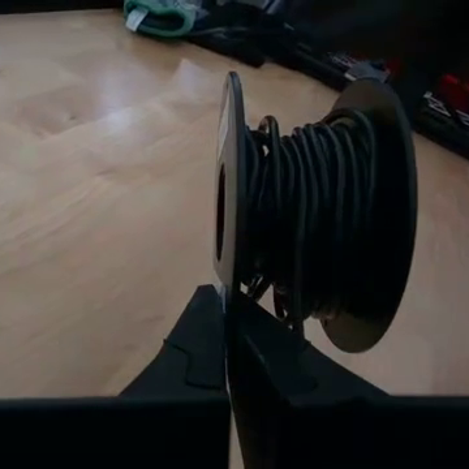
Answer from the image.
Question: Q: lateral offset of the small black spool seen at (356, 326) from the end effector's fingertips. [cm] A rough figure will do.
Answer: 3 cm right.

